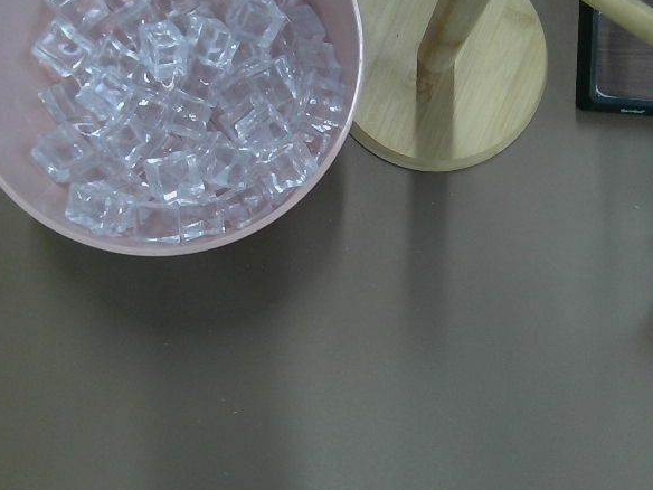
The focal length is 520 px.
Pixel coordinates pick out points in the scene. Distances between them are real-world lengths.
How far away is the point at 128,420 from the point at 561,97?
0.360 metres

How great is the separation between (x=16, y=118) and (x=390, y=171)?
0.222m

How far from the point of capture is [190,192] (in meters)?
0.283

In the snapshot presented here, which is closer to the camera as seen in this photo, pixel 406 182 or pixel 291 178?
pixel 291 178

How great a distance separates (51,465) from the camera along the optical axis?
0.327 meters

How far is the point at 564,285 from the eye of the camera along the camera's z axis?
345 millimetres

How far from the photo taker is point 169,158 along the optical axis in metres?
0.286

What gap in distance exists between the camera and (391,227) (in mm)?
346

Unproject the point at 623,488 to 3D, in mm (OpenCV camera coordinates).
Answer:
(194, 159, 336)

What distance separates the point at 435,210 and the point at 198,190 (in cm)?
15.7

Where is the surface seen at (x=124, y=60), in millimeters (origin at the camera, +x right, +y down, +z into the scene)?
(-116, -106, 297)

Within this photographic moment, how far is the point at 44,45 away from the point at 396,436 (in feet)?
1.032

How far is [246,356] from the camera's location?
1.104 ft

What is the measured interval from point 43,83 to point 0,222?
10.5 cm

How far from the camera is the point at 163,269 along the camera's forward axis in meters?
0.339

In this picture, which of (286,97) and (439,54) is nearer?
(286,97)

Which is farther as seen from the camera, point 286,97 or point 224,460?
point 224,460

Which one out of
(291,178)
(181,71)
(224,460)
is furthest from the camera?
(224,460)

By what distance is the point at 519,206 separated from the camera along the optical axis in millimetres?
349

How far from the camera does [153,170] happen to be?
0.925ft

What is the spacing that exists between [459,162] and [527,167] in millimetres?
49

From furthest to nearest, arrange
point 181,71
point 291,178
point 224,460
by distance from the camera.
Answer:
point 224,460
point 181,71
point 291,178

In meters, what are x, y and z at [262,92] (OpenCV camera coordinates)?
(-0.037, -0.087, 0.294)
